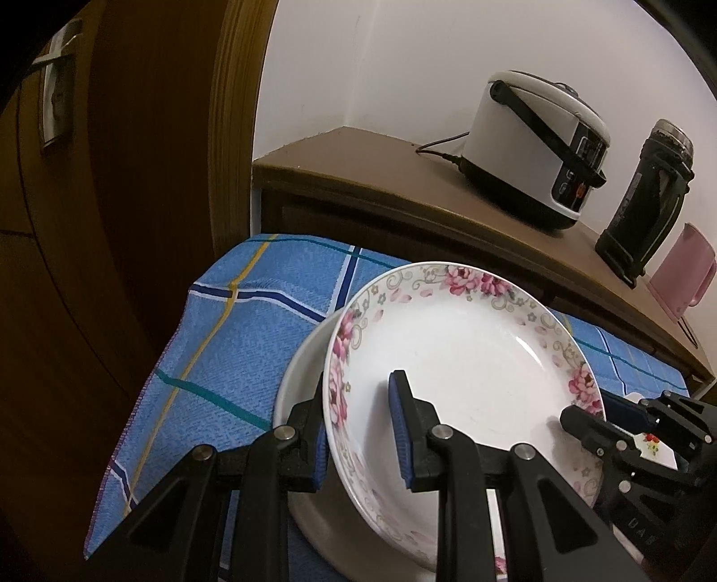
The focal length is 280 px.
**Question:** Need to know the nearer one: the rice cooker or the point at x=420, y=474. Return JSON.
**Answer:** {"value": "point at x=420, y=474"}

**Question:** Where in the image do you see a wooden cabinet, and how far from the camera (in cm)? Return JSON.
**Answer:** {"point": [358, 179], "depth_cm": 26}

**Question:** Can you tell how far the point at x=192, y=201 is from the camera? I need it in cm. Return JSON.
**Answer:** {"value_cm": 19}

